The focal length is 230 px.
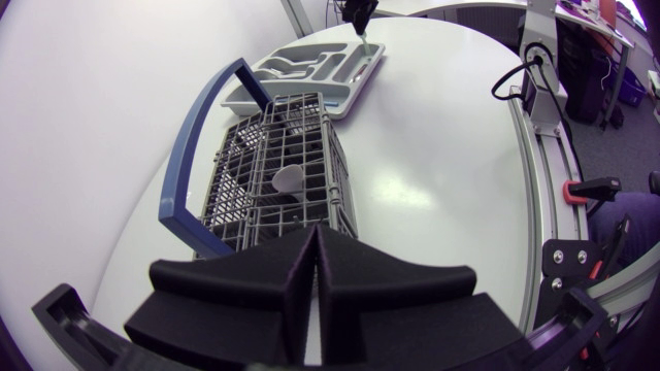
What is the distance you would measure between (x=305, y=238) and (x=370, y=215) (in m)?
0.223

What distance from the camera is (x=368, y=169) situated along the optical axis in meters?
0.340

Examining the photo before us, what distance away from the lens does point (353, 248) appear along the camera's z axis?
0.072 metres

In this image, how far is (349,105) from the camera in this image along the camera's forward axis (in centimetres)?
40.5

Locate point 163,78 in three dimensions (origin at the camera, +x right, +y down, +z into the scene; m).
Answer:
(-0.517, -0.295, 0.605)

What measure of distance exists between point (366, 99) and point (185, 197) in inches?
15.73

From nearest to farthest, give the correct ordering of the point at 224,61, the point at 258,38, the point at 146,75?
1. the point at 146,75
2. the point at 224,61
3. the point at 258,38

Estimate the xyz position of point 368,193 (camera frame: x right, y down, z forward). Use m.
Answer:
(0.067, 0.035, 0.316)

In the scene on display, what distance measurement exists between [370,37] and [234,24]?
58.8 centimetres

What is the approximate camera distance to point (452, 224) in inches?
9.61

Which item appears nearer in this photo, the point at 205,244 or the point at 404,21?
the point at 205,244

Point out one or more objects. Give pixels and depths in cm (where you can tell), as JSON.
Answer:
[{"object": "cutlery basket", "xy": [321, 155]}, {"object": "pale utensil", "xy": [290, 179], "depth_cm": 21.1}]

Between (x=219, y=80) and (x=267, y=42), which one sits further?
(x=267, y=42)

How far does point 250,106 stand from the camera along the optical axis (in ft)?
1.649

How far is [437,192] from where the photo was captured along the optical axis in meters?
0.277

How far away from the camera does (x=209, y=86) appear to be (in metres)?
0.177

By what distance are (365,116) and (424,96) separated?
122mm

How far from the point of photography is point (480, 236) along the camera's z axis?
0.722ft
